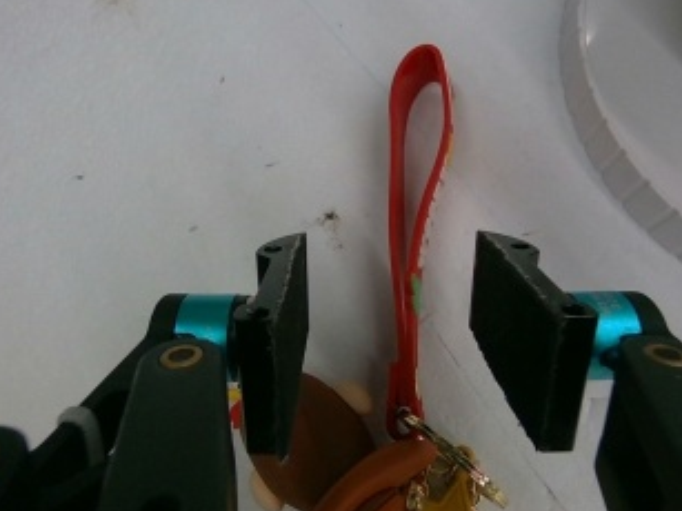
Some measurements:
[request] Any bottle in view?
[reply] no
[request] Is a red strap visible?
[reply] yes
